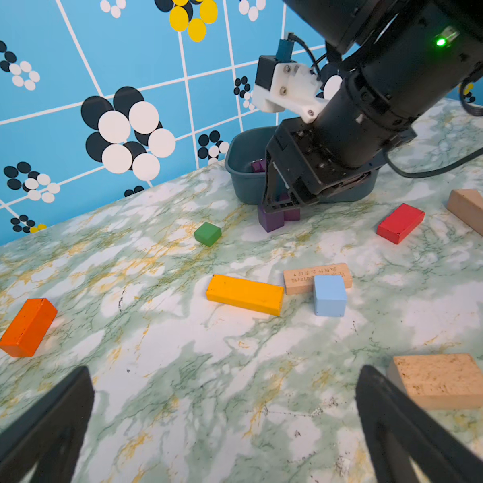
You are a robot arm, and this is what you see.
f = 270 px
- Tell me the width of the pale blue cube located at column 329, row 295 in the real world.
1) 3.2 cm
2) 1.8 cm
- 1) 3.2 cm
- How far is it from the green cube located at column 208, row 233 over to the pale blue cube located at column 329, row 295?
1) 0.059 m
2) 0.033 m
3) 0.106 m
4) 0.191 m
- 4) 0.191 m
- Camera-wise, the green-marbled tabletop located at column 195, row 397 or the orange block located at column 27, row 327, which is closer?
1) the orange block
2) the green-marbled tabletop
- 2) the green-marbled tabletop
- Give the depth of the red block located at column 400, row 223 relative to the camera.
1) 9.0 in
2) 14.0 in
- 2) 14.0 in
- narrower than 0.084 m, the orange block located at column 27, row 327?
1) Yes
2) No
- 1) Yes
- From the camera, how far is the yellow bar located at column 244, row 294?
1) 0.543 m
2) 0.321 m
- 2) 0.321 m
